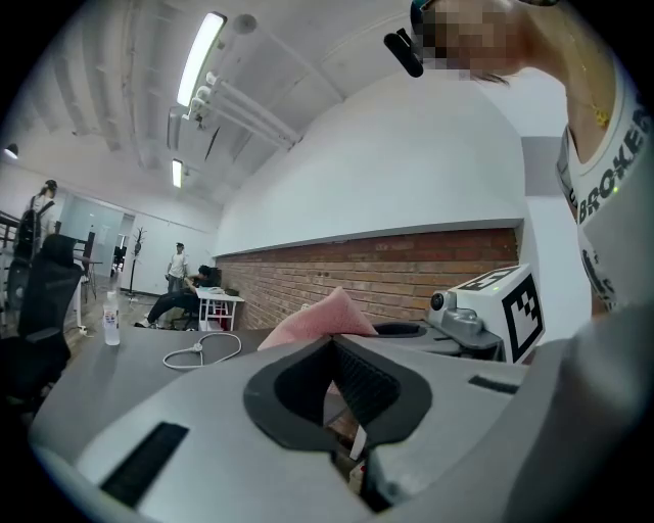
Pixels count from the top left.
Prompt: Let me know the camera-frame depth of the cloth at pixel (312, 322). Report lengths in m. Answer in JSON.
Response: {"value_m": 0.12}

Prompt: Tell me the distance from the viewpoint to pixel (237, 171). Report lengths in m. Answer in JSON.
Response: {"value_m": 2.81}

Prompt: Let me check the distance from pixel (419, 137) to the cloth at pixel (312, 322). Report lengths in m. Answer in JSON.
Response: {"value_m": 1.12}

